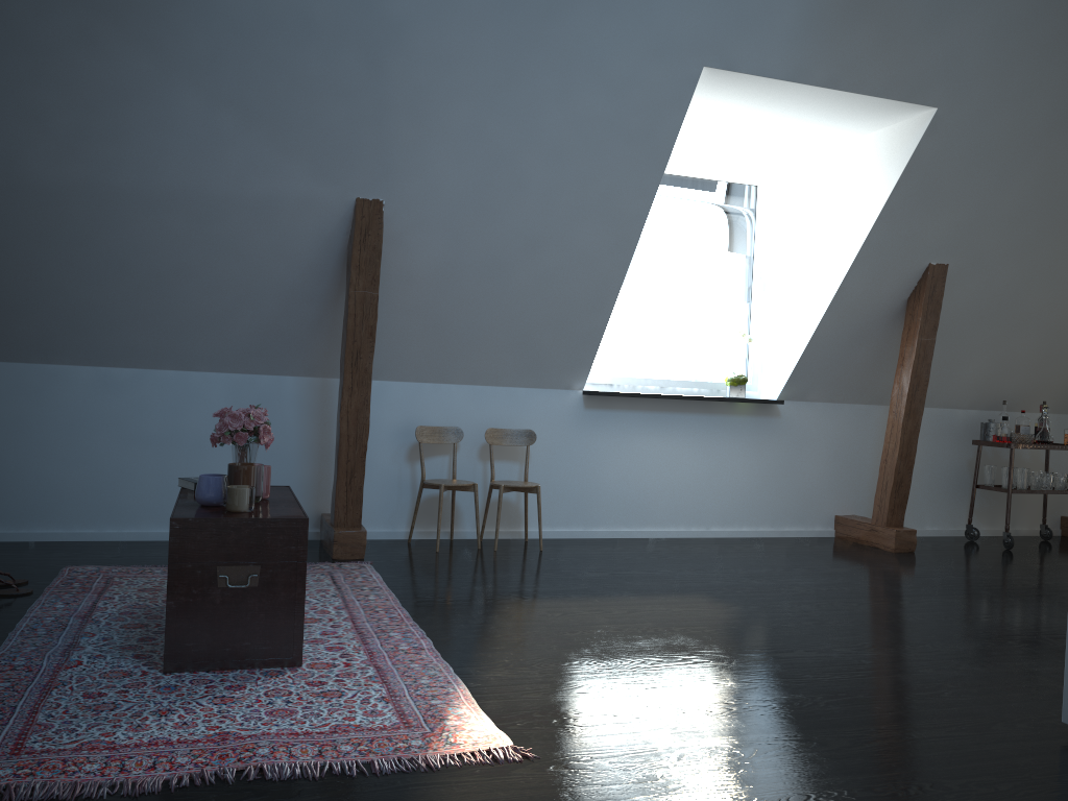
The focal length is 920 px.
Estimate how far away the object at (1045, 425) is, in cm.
653.9
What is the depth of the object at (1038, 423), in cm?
685.6
